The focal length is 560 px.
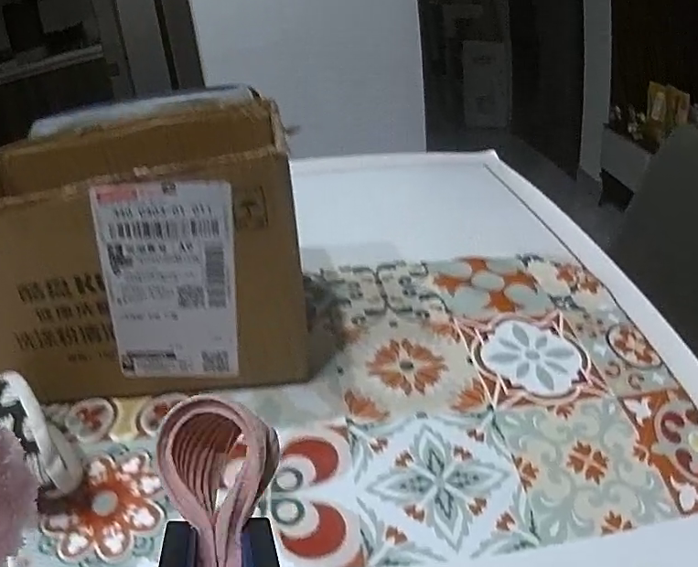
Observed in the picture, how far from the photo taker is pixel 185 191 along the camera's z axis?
273mm

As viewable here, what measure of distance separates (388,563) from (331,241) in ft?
1.10

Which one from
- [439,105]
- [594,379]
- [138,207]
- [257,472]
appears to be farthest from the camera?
[439,105]

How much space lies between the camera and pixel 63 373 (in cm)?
32.1

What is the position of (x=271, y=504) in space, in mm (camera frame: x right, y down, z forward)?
(-37, 111, 269)

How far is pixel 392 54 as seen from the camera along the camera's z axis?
1437mm

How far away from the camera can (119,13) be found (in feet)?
4.78

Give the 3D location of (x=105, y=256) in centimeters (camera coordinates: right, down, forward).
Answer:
(-12.9, -1.7, 28.5)

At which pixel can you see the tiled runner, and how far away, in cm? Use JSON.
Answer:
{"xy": [525, 398], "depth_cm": 33.8}

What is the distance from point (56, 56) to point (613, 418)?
3.57 meters

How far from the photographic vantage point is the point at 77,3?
304.7 cm

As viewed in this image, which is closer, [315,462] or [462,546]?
[462,546]

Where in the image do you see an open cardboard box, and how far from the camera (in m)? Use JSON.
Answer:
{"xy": [113, 269], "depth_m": 0.289}

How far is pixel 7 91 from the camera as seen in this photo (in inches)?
115.88

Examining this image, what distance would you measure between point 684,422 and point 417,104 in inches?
52.28

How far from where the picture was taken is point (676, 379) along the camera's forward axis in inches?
13.86

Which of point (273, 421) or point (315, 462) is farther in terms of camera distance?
point (273, 421)

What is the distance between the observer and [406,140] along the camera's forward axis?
5.123ft

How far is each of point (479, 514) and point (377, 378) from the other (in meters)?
0.12
